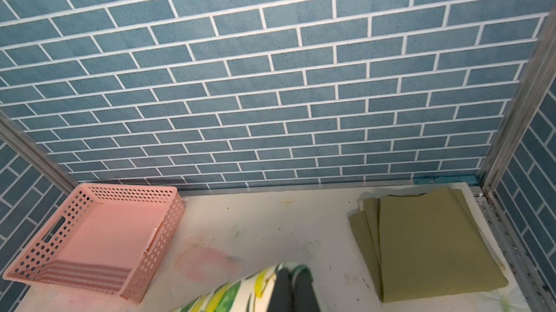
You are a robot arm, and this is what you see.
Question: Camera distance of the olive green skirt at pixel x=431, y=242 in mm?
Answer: 532 millimeters

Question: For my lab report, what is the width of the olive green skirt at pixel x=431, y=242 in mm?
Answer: 240 millimeters

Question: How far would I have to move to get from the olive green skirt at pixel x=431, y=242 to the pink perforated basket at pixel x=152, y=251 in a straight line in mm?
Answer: 622 millimeters

